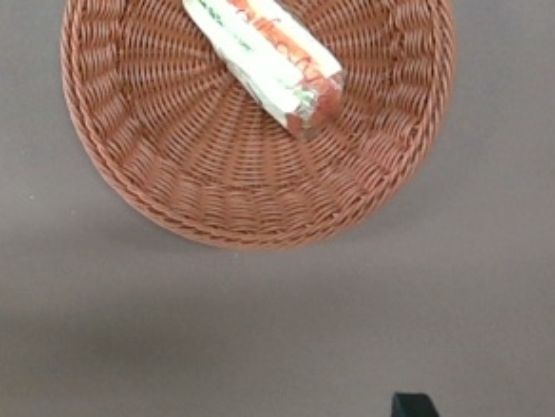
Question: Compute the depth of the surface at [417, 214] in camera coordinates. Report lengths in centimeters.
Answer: The camera is 63.7 centimeters from the surface at [417, 214].

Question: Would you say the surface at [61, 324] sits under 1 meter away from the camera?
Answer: Yes.

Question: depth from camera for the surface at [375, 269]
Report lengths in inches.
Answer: Looks like 25.4 inches.

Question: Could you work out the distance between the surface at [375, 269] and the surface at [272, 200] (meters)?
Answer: Close to 0.114 meters.

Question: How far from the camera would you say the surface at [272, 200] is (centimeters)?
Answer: Roughly 60.2 centimeters.

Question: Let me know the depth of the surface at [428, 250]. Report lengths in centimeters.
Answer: It's 64.5 centimeters away.

